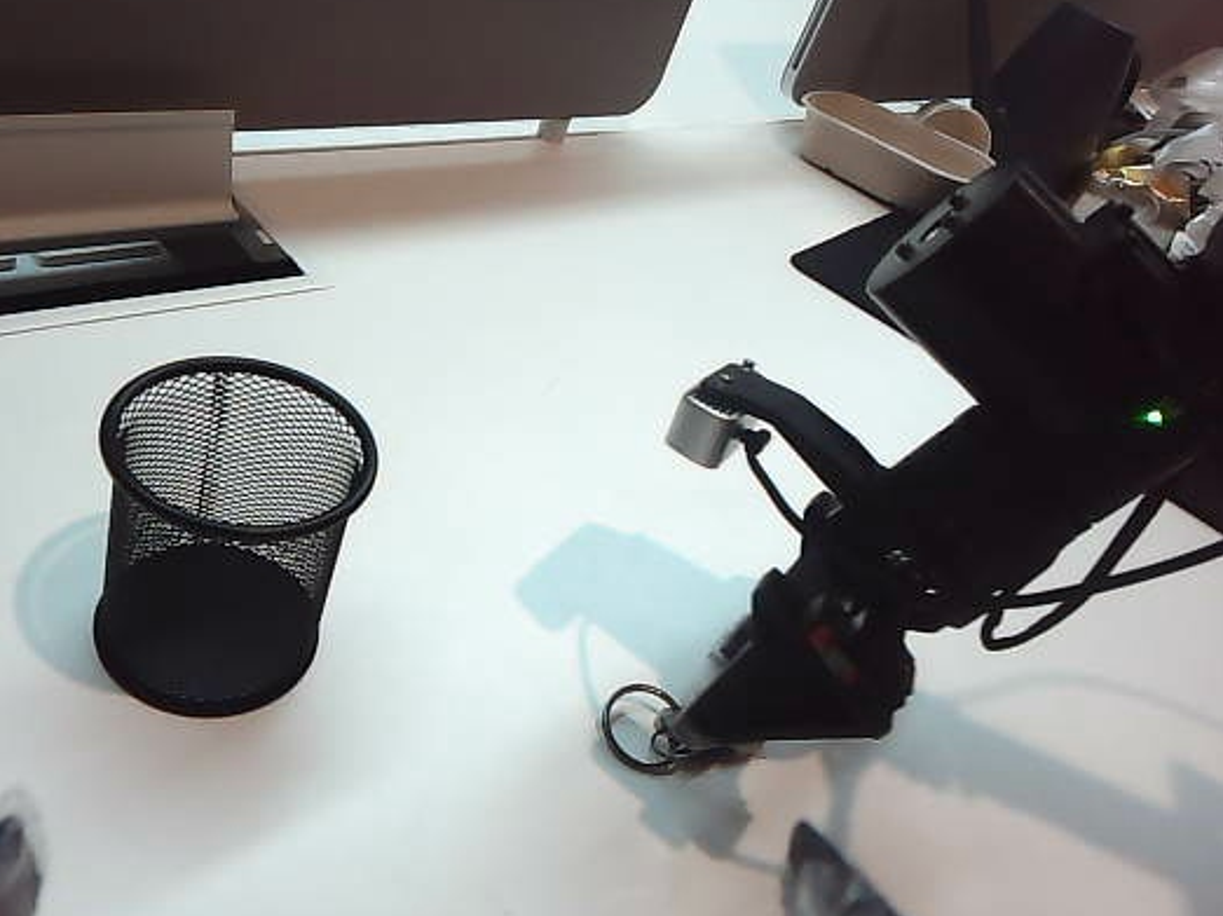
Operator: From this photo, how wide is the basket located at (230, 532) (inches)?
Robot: approx. 3.0in
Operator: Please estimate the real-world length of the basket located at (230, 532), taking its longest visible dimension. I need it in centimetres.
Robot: approx. 12.9cm
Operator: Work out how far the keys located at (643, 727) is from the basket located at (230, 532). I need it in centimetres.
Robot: approx. 19.8cm
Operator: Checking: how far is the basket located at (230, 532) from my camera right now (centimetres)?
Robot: approx. 32.6cm
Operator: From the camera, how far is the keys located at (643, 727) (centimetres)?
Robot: approx. 43.4cm
